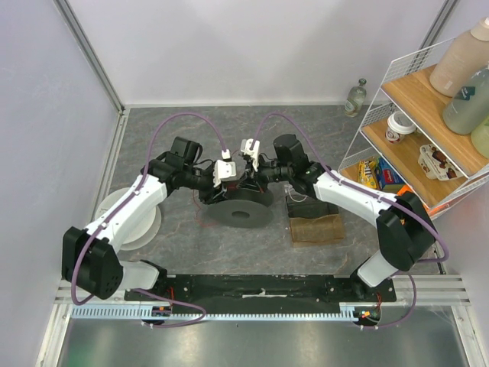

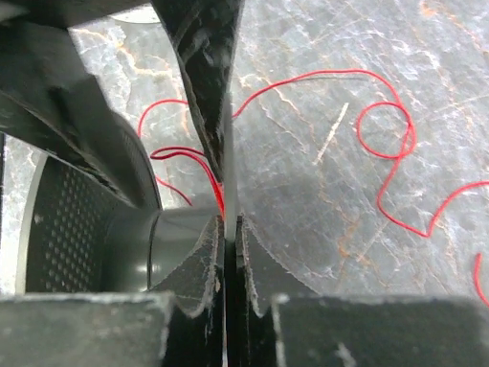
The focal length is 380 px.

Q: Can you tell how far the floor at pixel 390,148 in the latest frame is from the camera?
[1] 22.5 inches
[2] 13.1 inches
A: 2
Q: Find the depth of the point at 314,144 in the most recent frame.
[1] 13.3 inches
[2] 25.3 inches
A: 1
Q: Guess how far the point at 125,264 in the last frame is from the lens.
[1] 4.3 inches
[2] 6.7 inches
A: 2
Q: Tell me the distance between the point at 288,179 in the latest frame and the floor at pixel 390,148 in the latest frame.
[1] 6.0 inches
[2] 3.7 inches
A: 2
